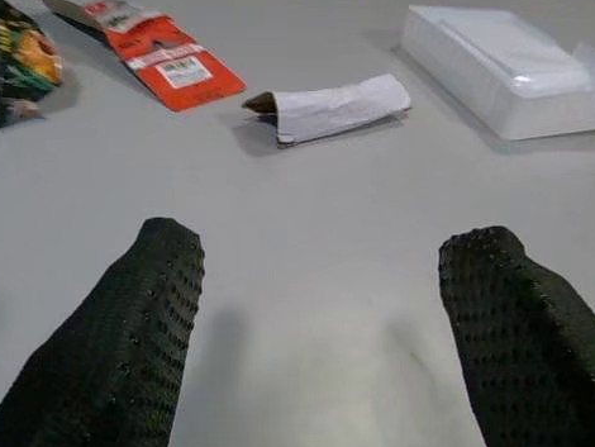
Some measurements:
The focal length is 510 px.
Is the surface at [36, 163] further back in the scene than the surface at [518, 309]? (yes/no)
yes
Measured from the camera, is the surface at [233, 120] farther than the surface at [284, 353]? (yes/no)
yes
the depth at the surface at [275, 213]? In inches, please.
8.6 inches
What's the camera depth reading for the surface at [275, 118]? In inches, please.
10.9 inches
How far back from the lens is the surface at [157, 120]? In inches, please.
10.1 inches
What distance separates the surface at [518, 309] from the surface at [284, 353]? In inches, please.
4.0 inches
